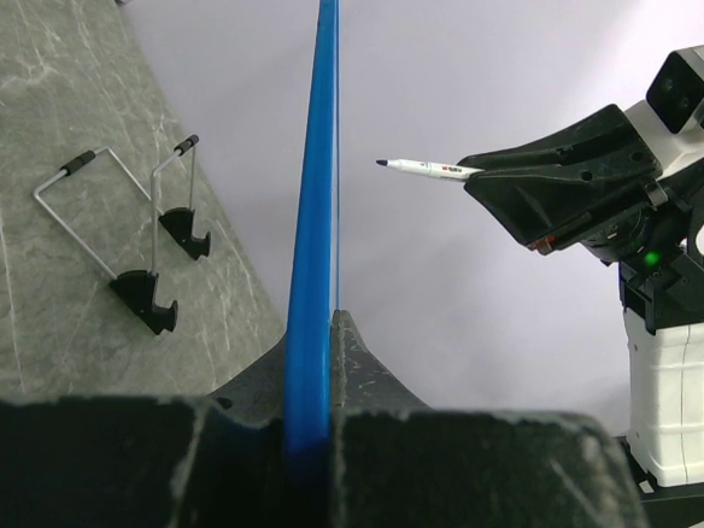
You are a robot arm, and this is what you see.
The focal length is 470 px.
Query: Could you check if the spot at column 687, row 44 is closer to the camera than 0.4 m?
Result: No.
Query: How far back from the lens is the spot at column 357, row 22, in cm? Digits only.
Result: 73.2
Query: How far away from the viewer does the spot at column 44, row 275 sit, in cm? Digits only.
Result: 37.9
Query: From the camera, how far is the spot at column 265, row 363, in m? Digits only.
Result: 0.097
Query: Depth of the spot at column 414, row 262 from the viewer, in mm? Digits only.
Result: 771
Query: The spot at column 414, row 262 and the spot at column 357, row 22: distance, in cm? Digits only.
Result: 38.8
